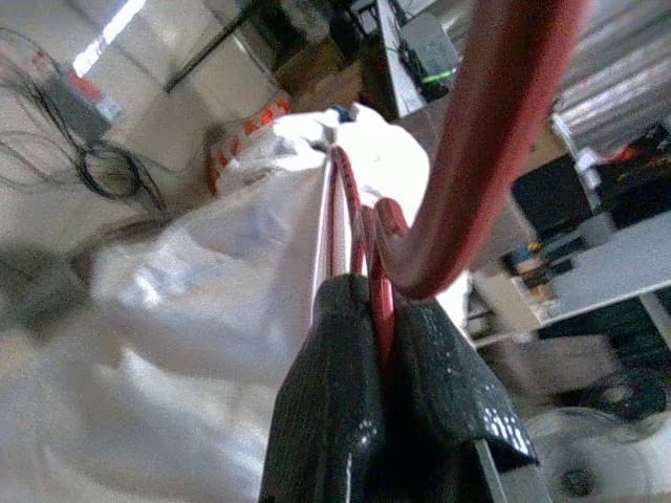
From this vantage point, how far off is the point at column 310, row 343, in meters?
0.069 meters

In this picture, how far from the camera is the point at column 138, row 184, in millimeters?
1095 millimeters

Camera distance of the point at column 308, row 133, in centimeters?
52.6 centimeters

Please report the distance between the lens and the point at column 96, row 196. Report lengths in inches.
38.8 inches

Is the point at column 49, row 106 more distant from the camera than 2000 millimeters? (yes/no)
No

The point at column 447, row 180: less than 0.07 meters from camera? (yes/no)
Yes

